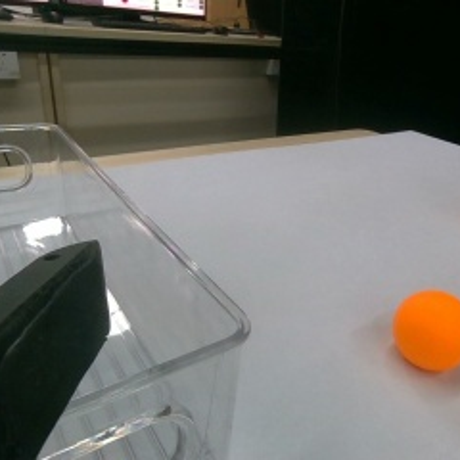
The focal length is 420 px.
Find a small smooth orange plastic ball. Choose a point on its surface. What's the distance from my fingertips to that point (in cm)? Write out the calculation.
Where the fingertips would meet: at (294, 257), depth ≈ 11.4 cm
Small smooth orange plastic ball: at (436, 321), depth ≈ 19.9 cm
Ahead = object depth - fingertip depth = 19.9 - 11.4 = 8.5 cm
Right of the fingertips ≈ 7.5 cm
Down from the fingertips ≈ 3.6 cm
Distance = sqrt(ahead^2 + right^2 + down^2) = sqrt(8.5^2 + 7.5^2 + 3.6^2) = 11.9 cm
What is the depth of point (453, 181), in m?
0.491
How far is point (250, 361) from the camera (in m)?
0.209
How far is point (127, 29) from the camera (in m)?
1.415
